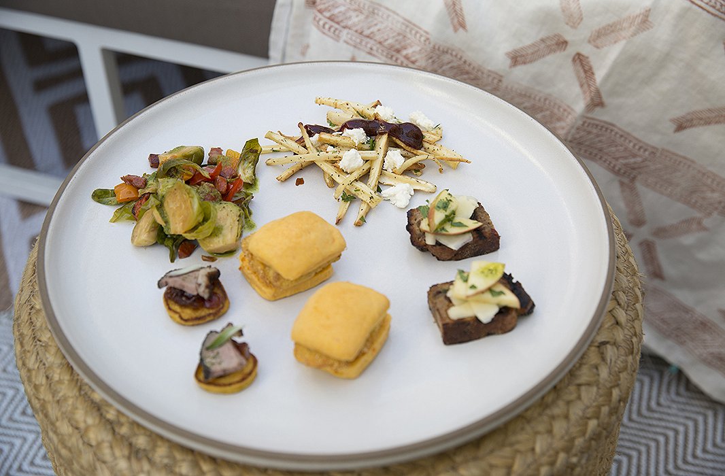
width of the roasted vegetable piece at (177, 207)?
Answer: ~0.033 m
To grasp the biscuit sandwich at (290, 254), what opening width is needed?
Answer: ~0.050 m
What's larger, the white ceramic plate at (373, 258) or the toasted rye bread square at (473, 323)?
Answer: The white ceramic plate
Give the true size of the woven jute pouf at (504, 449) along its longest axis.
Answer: ~0.370 m
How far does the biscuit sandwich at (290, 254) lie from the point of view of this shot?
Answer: ~0.652 m
